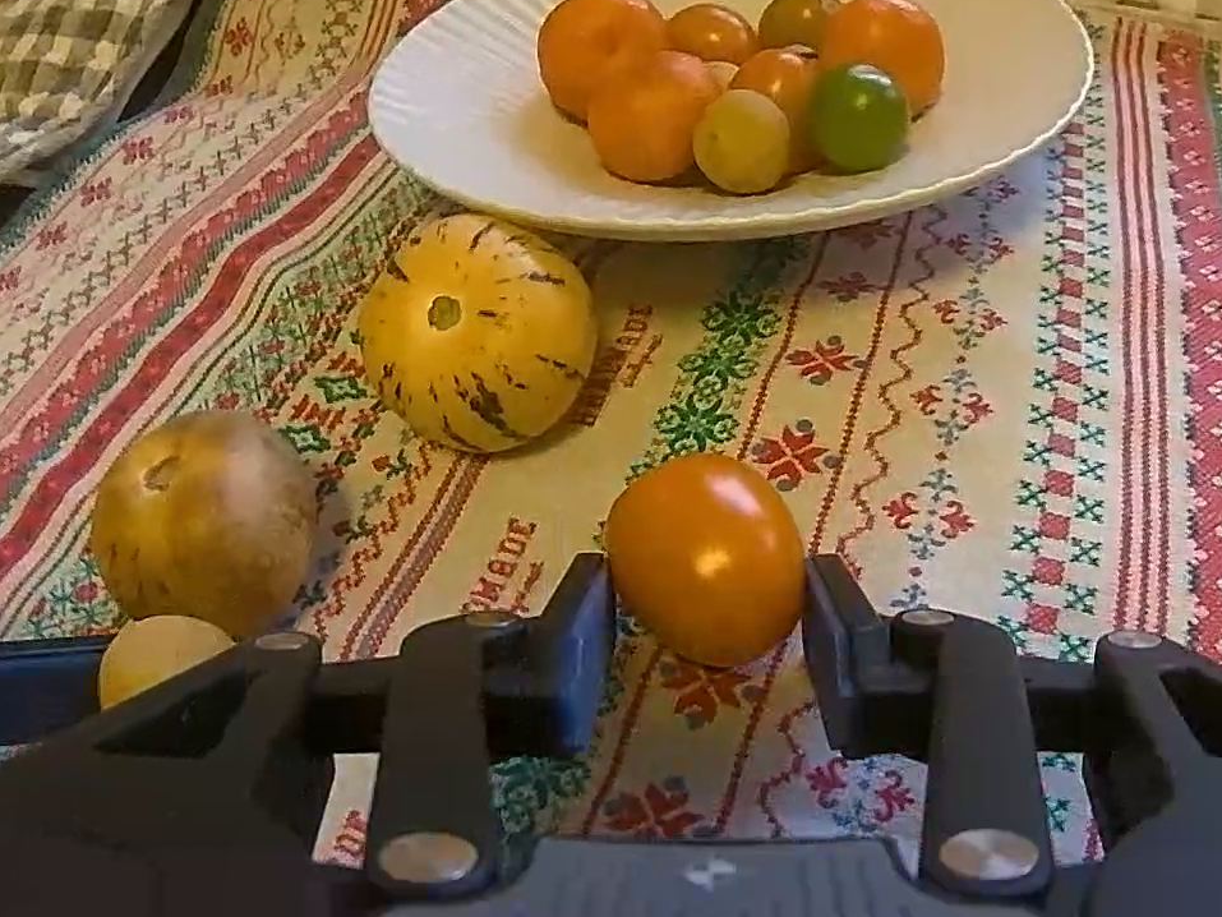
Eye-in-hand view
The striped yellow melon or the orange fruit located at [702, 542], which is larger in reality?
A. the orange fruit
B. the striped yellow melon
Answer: B.
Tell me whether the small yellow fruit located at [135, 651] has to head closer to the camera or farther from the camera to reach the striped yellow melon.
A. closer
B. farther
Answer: B.
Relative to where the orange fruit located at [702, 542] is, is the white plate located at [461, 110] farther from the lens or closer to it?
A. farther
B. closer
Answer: A.
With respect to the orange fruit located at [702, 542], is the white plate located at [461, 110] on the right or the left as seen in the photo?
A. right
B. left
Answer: B.
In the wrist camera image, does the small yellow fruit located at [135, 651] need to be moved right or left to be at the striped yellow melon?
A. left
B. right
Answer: B.
